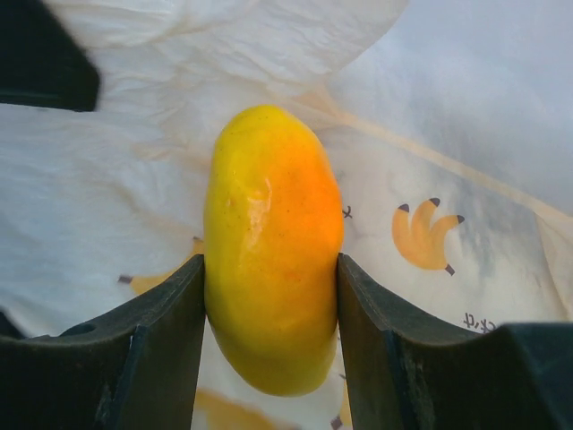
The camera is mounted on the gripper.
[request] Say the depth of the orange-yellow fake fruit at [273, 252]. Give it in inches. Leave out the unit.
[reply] 4.7
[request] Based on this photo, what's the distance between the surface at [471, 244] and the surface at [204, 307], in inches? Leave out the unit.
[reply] 8.7
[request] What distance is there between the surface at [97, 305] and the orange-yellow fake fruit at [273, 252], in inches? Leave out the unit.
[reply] 7.3
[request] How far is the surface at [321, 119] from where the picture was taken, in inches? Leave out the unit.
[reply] 11.6
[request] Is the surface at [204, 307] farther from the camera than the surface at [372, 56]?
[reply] No.
